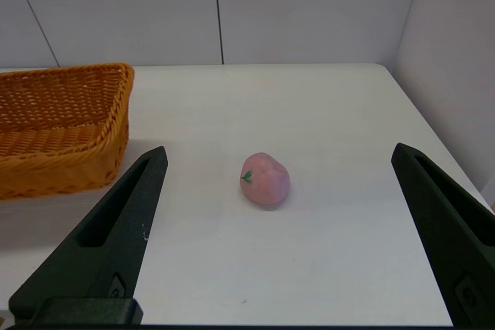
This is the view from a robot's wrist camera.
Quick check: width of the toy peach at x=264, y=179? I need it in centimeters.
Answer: ~5.6 cm
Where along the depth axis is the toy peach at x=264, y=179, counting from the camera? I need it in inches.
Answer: ~12.1 in
